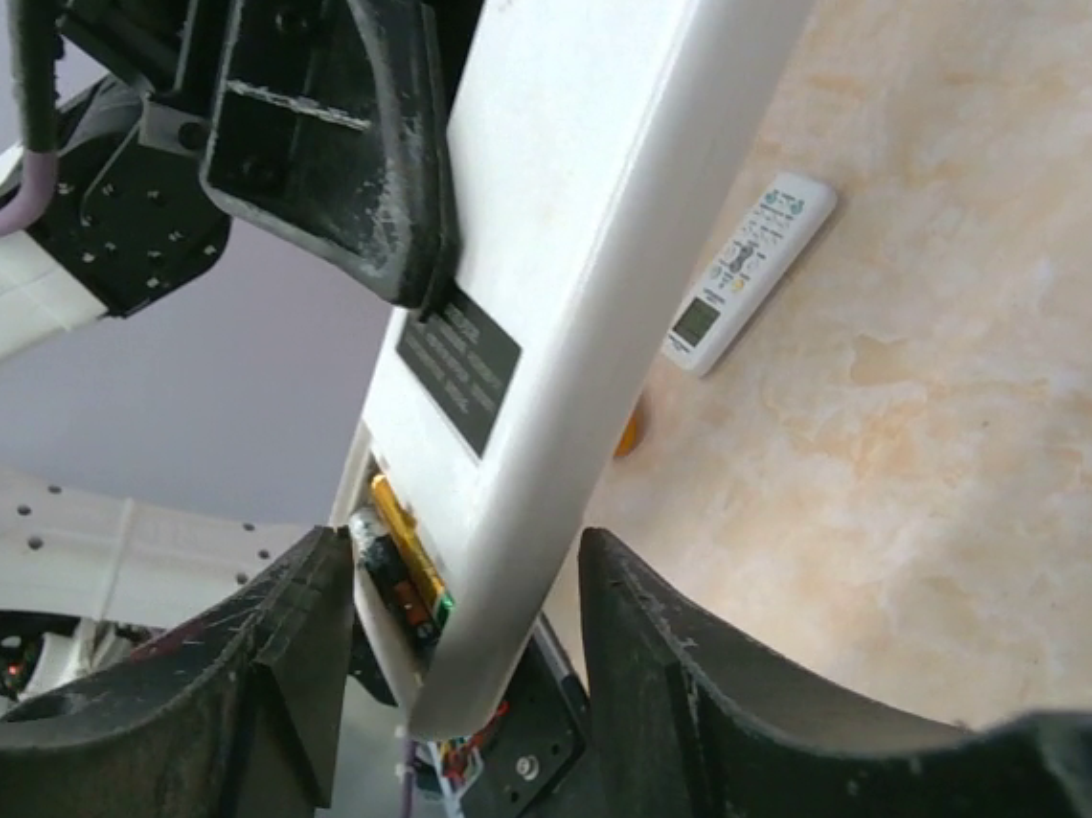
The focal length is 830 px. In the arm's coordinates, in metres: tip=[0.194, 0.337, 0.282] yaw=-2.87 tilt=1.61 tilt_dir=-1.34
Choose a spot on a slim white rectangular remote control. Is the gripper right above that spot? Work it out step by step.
Slim white rectangular remote control: pixel (784, 219)
Spot straight below the gripper: (461, 545)
Gap right in the image ≈ 0.008 m
Gap up in the image ≈ 0.332 m
Image right, in the arm's axes = (cos(yaw), sin(yaw)) = (cos(-2.87), sin(-2.87)) = (-0.963, -0.268)
Image up, in the arm's axes = (-sin(yaw), cos(yaw)) = (0.268, -0.963)
Move = gap right × image right + gap up × image up = 0.008 × (-0.963, -0.268) + 0.332 × (0.268, -0.963) = (0.081, -0.322) m
Target = tip + move = (0.194, 0.337) + (0.081, -0.322) = (0.275, 0.015) m
Length of the move = √(0.081² + (-0.322)²) = 0.332 m
Lined up (within 0.02 m)? 0.332 ≥ 0.02, so no
